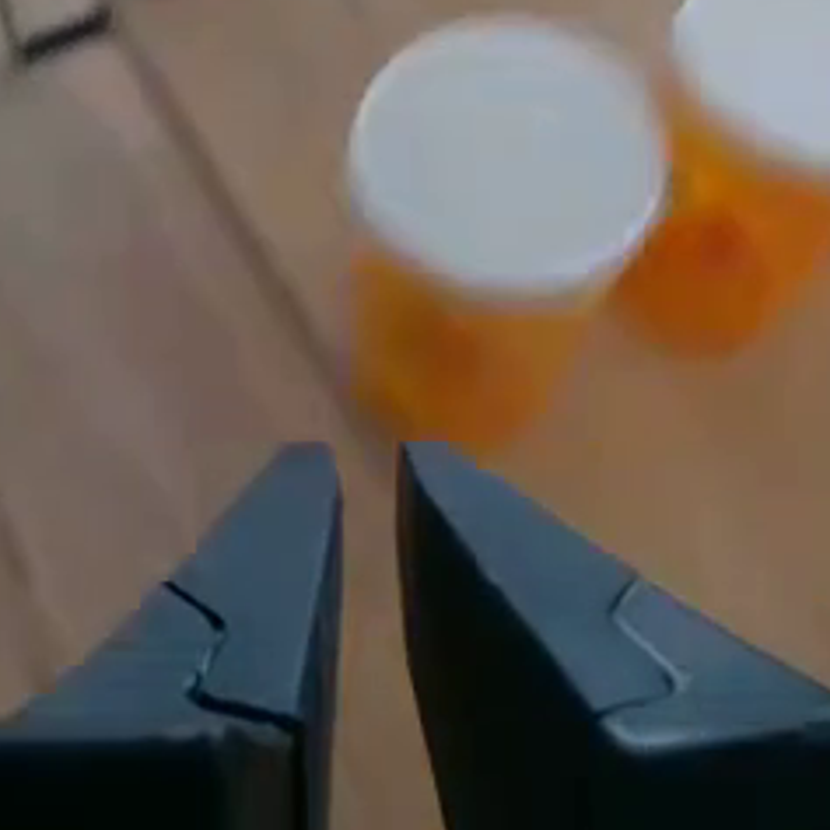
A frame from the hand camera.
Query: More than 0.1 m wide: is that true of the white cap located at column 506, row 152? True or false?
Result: False
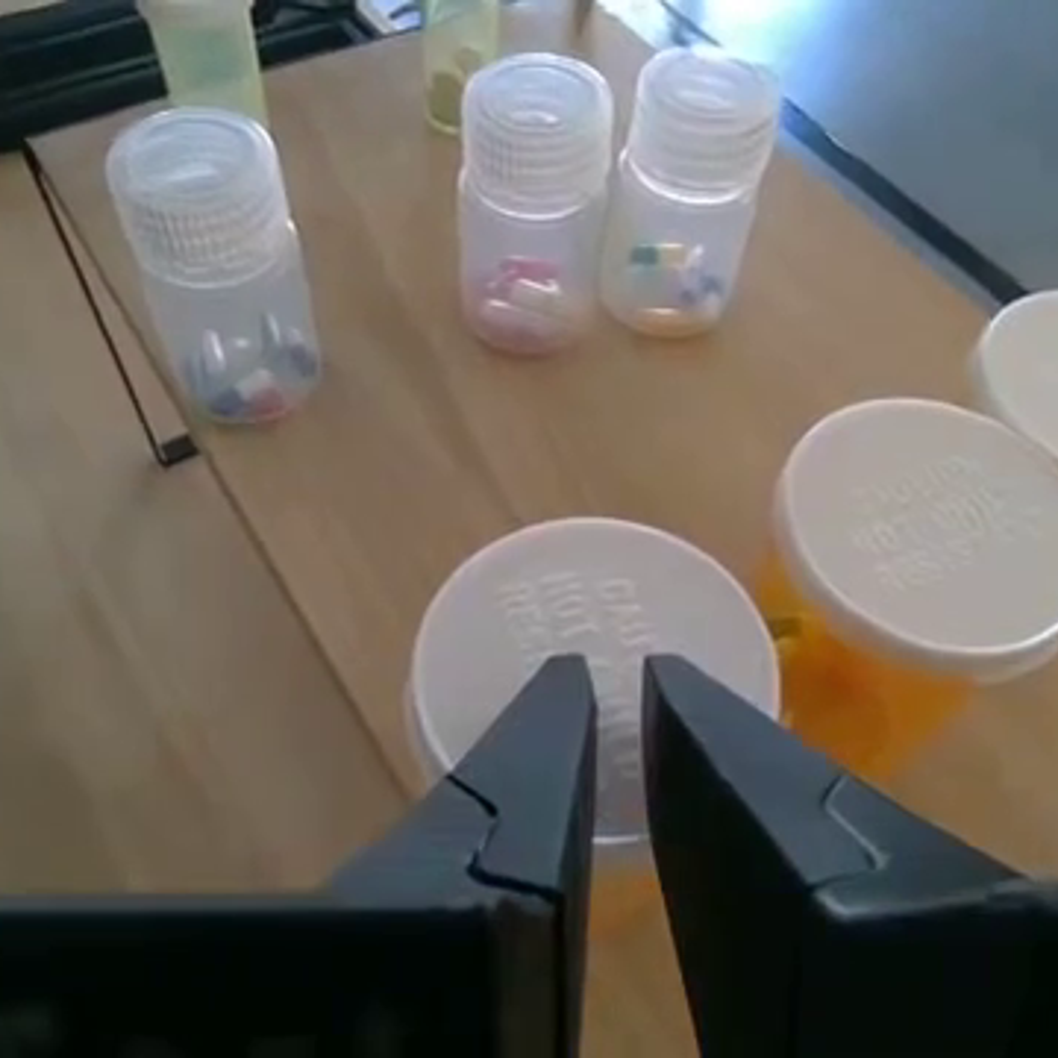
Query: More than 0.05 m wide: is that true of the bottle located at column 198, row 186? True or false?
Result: False
